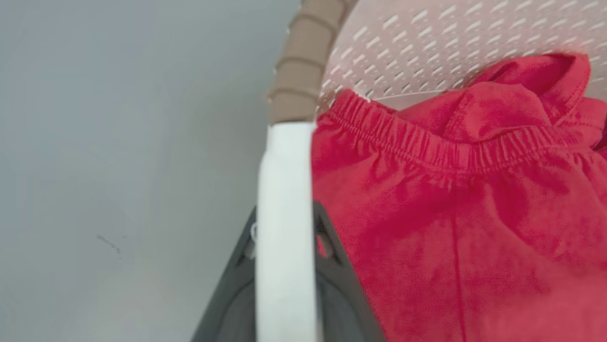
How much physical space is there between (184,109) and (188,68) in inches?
0.95

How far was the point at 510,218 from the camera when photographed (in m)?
0.15

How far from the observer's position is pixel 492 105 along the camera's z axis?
177mm

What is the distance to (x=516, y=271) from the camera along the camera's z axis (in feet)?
0.47

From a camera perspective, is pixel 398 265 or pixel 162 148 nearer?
pixel 398 265

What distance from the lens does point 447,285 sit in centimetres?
14.2

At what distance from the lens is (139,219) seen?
200 millimetres

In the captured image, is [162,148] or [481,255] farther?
[162,148]

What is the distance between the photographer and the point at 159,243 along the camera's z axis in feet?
0.66

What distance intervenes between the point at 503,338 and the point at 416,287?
3.4 centimetres

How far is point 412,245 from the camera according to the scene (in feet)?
0.50

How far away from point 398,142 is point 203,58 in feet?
0.41

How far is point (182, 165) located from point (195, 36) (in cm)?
7.6

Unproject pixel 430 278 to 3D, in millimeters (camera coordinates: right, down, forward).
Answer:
(50, 43, 145)

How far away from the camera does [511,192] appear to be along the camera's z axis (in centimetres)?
16.0

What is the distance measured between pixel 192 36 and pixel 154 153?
0.07 metres

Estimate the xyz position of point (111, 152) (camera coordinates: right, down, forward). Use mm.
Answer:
(-111, -11, 201)

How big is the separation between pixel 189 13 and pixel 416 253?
0.18 metres

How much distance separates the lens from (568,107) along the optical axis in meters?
0.19

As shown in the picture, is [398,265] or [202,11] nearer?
[398,265]

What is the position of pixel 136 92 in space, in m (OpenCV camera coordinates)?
(-0.097, -0.046, 0.206)
